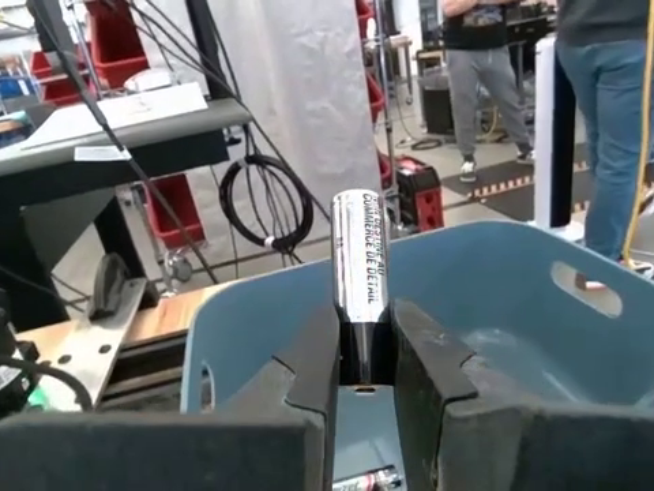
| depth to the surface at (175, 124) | 24 in. |
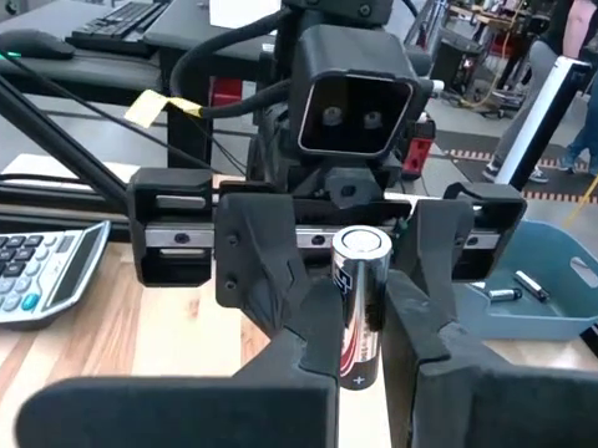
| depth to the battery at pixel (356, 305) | 4 in. |
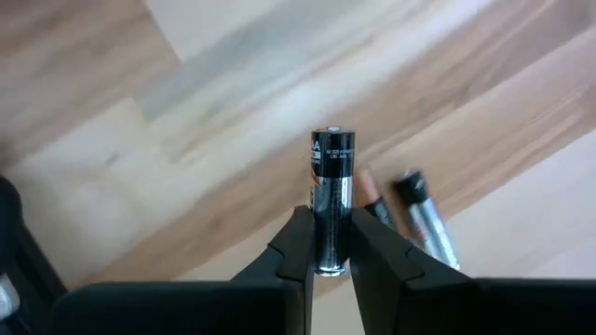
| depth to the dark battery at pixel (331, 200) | 4 in. |
